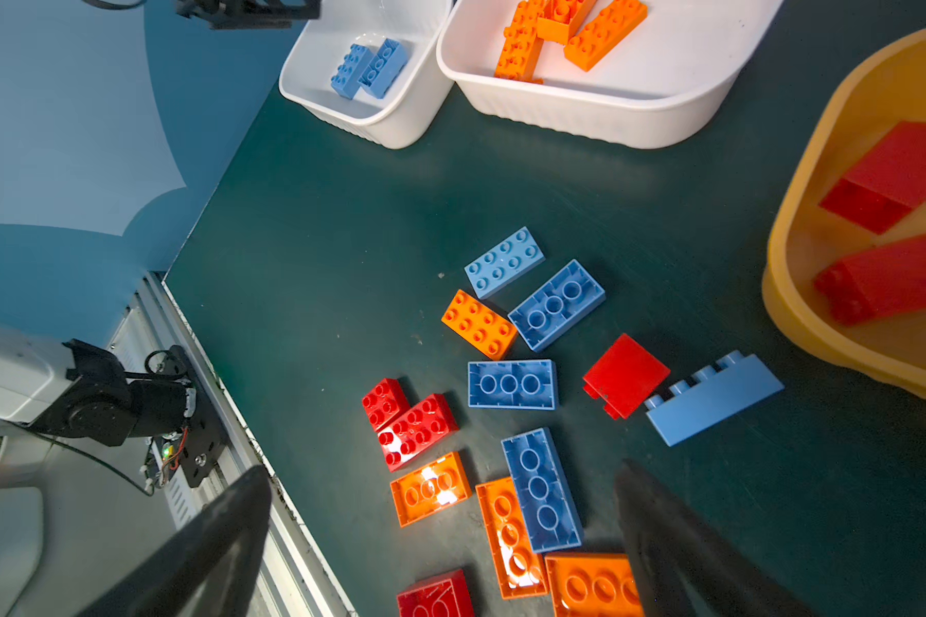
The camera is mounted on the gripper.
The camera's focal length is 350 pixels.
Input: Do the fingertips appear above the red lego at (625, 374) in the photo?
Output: no
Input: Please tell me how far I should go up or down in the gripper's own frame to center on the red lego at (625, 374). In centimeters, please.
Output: down: 5.1 centimeters
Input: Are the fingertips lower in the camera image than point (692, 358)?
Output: yes
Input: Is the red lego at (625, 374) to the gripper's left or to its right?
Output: right
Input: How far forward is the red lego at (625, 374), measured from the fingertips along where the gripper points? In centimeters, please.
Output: 11.4 centimeters
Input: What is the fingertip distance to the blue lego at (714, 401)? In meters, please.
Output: 0.189 meters
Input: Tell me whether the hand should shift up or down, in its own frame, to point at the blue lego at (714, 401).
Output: down
